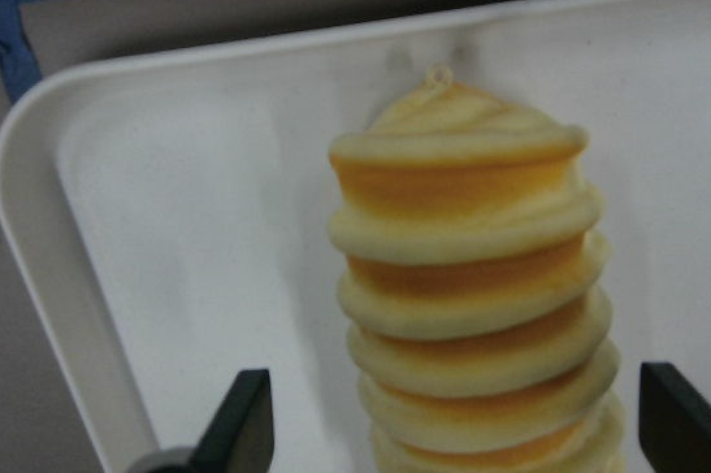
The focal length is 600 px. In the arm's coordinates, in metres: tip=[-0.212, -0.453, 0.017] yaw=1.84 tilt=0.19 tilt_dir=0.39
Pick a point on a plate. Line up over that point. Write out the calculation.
Plate: pixel (165, 190)
Spot straight below the gripper: (451, 378)
Offset right in the picture ≈ -0.073 m
Offset up in the picture ≈ 0.050 m
Picture right, in the arm's axes = (cos(yaw), sin(yaw)) = (cos(1.84), sin(1.84)) = (-0.266, 0.964)
Picture up, in the arm's axes = (-sin(yaw), cos(yaw)) = (-0.964, -0.266)
Move = offset right × picture right + offset up × picture up = -0.073 × (-0.266, 0.964) + 0.050 × (-0.964, -0.266) = (-0.029, -0.084) m
Target = tip + move = (-0.212, -0.453) + (-0.029, -0.084) = (-0.241, -0.537) m
Length of the move = √((-0.029)² + (-0.084)²) = 0.089 m
Already lined up (within 0.02 m)? 0.089 ≥ 0.02, so no
